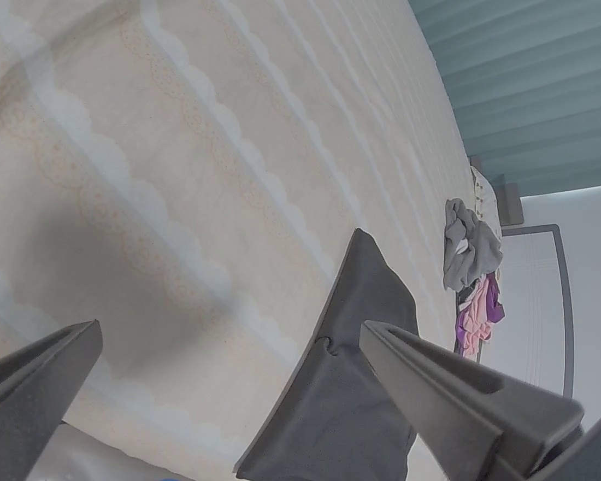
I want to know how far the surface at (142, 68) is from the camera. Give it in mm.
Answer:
About 118 mm
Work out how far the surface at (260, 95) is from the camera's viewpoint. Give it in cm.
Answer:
About 18.9 cm
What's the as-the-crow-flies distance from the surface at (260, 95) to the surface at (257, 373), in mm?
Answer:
About 194 mm
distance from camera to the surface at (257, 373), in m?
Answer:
About 0.182 m
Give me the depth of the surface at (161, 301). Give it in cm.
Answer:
About 13.1 cm
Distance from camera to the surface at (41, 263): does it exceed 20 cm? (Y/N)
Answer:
N
